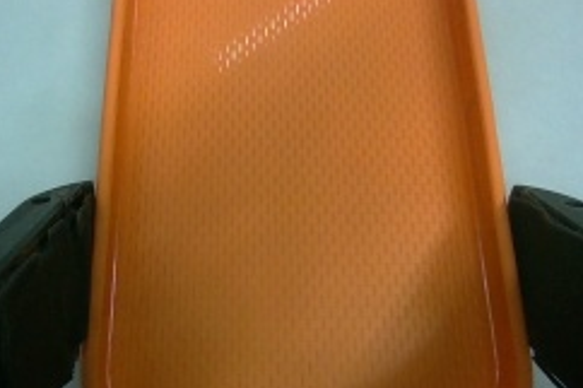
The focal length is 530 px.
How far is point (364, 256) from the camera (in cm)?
9.2
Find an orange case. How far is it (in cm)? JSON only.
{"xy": [304, 338], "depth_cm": 8.8}
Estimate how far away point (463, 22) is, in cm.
10.1
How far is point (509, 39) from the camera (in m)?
0.118
